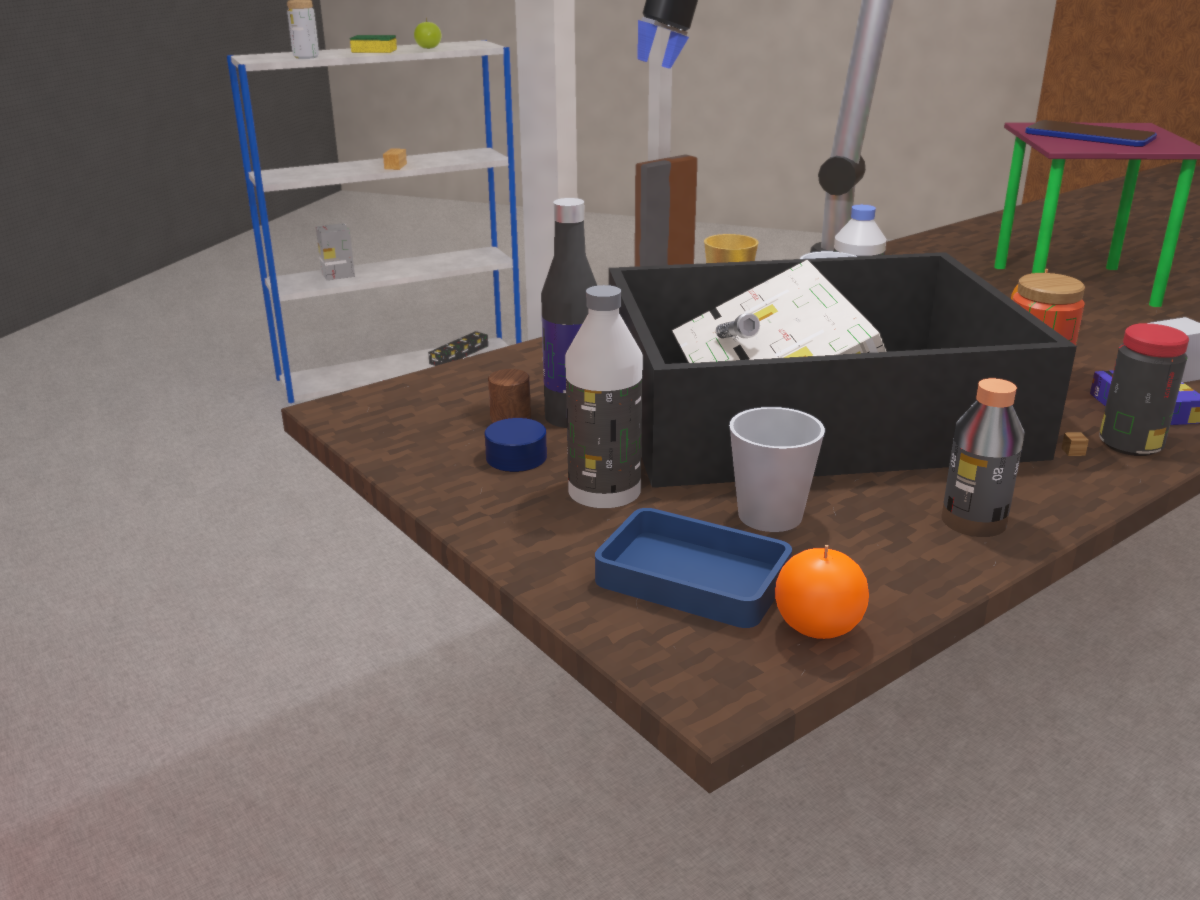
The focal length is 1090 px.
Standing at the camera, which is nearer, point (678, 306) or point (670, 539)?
point (670, 539)

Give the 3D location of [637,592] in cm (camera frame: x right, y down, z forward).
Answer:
(3.0, 11.3, 86.8)

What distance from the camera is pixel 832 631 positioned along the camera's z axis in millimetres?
797

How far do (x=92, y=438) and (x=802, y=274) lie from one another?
83.15 inches

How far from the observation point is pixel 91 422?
9.117 ft

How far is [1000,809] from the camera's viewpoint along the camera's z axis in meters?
1.60

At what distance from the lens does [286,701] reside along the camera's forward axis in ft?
5.96

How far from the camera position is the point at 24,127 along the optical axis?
3274 mm

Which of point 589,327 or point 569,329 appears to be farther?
point 569,329

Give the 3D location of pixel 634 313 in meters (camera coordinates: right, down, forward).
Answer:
(0.035, -0.138, 1.107)

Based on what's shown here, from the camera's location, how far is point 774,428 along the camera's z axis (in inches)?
38.69

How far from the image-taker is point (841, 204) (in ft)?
5.08

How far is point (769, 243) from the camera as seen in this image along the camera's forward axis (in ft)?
13.59

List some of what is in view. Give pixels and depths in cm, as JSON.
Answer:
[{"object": "cylinder", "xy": [515, 444], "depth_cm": 104.7}, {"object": "cup", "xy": [774, 469], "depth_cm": 92.1}]

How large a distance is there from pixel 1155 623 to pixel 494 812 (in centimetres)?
125.2

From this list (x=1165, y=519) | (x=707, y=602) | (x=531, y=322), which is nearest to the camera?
(x=707, y=602)

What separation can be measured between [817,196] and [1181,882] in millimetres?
3146

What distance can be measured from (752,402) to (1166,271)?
0.77 metres
